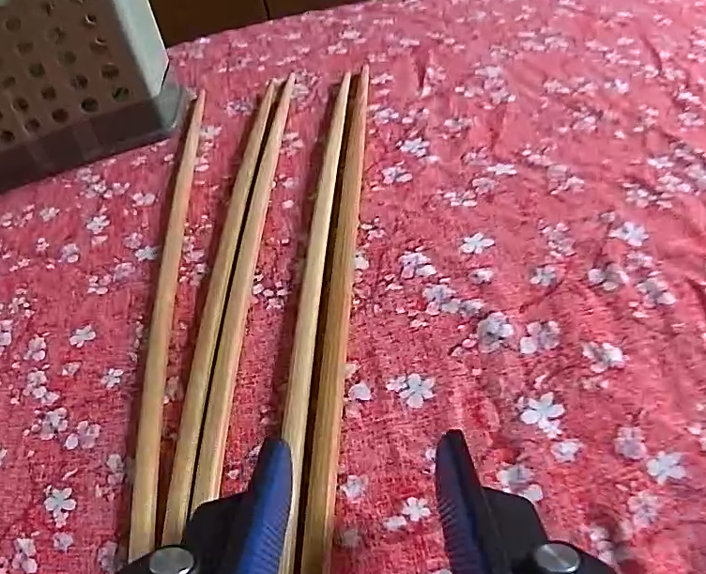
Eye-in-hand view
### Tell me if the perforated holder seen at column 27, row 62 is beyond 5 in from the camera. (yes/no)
Yes

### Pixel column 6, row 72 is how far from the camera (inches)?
It's about 9.1 in away.

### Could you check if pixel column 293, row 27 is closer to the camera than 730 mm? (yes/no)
Yes

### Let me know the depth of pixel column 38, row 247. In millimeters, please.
It's 236 mm away.

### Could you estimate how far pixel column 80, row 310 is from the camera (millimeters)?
Looks like 203 mm.

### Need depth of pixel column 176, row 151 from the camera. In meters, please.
It's about 0.266 m away.

